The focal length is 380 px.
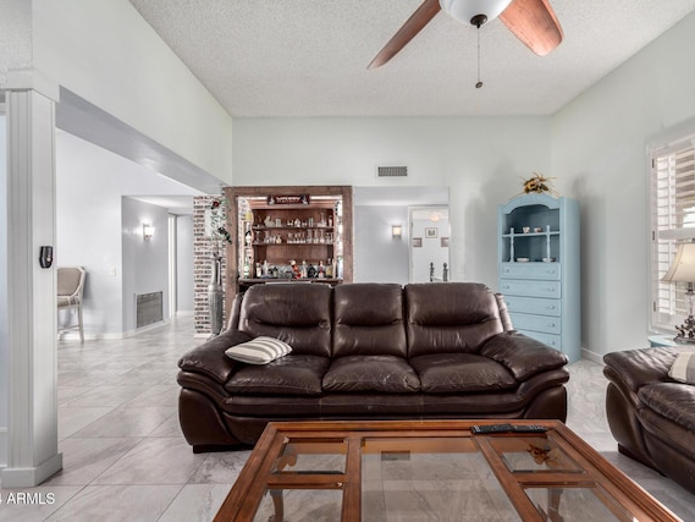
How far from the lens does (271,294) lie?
312 cm

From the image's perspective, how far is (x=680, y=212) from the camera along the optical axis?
10.6ft

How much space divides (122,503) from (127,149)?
3.09m

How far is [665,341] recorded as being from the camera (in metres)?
2.74

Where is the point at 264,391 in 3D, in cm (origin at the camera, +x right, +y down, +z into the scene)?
(-51, 80, 233)

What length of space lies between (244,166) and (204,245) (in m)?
1.72

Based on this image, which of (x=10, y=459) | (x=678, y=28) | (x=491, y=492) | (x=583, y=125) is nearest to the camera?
(x=491, y=492)

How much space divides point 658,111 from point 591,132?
102 cm

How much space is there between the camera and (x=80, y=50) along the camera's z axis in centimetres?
256

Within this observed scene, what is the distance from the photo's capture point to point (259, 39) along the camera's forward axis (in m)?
3.56

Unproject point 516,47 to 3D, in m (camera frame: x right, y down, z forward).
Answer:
(1.65, -2.09, 3.63)

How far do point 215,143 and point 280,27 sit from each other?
2.01 m

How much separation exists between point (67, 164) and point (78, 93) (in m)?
4.69

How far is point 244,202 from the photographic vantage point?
582 cm

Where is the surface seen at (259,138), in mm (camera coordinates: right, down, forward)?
(-1271, -1774, 5504)

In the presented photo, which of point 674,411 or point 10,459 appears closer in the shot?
point 674,411

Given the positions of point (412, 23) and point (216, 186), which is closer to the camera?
point (412, 23)

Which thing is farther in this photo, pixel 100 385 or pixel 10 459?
pixel 100 385

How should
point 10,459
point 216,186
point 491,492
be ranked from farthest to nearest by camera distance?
point 216,186 > point 10,459 > point 491,492

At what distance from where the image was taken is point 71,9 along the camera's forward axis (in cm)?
248

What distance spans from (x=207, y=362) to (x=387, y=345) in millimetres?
1301

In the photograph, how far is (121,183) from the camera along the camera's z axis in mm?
6230

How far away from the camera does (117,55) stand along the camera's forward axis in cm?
297
